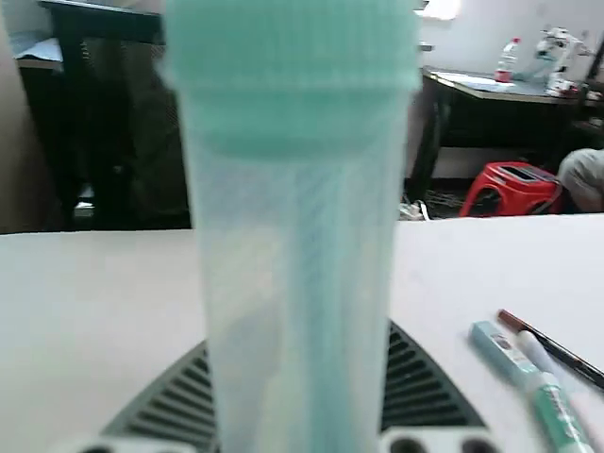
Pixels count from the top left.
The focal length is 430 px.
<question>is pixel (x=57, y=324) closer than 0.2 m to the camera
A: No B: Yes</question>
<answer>A</answer>
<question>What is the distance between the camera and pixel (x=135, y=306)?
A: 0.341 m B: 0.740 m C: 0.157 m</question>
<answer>A</answer>
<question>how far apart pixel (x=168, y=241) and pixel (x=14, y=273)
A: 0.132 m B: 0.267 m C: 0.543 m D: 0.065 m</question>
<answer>A</answer>
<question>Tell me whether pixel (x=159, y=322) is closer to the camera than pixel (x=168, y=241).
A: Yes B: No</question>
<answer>A</answer>
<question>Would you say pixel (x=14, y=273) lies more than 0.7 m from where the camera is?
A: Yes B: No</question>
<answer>B</answer>
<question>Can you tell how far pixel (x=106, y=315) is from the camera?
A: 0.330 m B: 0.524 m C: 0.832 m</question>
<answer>A</answer>
